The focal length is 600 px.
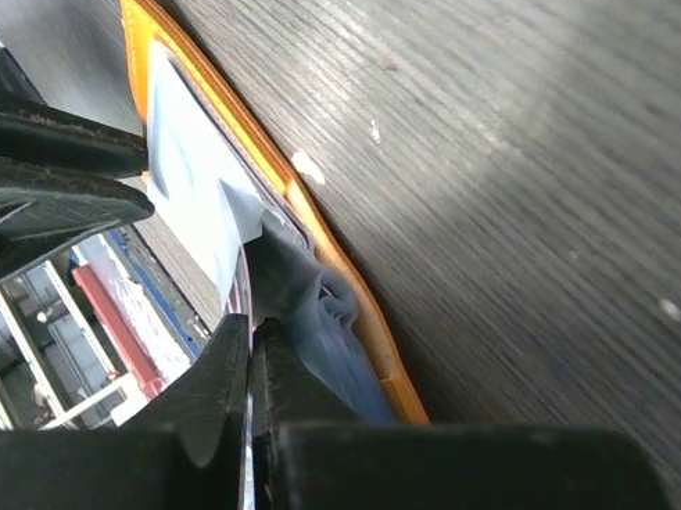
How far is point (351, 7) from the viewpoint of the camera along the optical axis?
0.080 metres

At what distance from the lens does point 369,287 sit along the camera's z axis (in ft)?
0.395

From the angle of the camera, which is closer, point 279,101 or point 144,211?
point 279,101

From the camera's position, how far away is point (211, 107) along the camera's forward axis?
12.8 centimetres

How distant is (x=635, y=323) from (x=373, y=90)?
0.044 m

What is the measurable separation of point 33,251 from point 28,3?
0.127 meters

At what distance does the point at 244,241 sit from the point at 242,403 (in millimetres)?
51

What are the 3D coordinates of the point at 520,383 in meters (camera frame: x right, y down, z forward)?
(0.027, 0.020, 0.095)

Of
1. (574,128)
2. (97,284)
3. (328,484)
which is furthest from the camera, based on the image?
(97,284)

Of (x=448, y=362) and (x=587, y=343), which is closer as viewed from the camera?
(x=587, y=343)

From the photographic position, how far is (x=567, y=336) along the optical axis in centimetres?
8.1

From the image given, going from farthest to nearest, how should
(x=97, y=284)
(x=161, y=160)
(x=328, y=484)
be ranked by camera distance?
(x=97, y=284)
(x=161, y=160)
(x=328, y=484)

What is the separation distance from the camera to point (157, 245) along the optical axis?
29.8cm

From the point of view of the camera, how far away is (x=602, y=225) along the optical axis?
0.067m

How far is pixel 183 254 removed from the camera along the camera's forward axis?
0.255m

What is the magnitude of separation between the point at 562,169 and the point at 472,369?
47mm

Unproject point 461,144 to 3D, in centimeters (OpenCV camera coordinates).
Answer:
(1.5, -1.4, 7.7)

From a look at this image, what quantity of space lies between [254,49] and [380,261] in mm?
45

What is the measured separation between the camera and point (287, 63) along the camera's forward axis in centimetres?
10.0

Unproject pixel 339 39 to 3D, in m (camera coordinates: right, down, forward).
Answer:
(0.000, -0.031, 0.085)

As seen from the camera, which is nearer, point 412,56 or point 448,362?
point 412,56

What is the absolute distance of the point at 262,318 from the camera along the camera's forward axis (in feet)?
0.432

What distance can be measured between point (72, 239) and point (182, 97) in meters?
0.084
